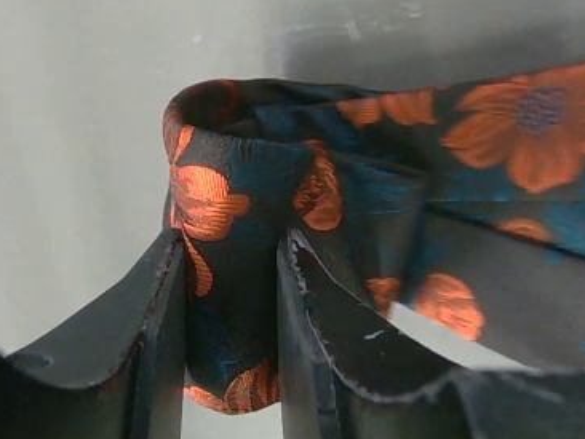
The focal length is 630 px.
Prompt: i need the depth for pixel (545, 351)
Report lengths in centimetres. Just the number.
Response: 17.3

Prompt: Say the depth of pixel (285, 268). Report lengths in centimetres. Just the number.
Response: 11.8

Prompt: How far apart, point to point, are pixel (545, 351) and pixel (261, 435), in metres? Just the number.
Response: 0.143

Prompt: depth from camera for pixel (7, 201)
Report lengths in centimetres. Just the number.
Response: 34.1

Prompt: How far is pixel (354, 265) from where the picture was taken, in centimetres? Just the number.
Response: 16.8

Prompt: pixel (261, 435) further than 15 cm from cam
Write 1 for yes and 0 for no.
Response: 1

